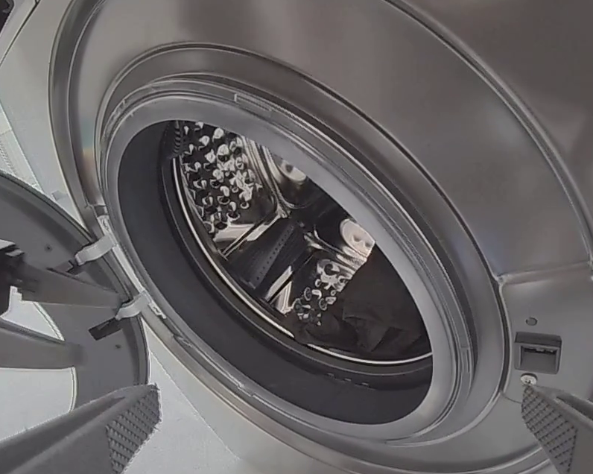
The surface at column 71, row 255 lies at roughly 0.359m from the camera.
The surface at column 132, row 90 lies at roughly 0.223m from the camera.
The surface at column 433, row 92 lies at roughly 0.120m from the camera.
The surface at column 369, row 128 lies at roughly 0.147m from the camera.
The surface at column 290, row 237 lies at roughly 0.612m from the camera.
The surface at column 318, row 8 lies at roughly 0.124m from the camera.
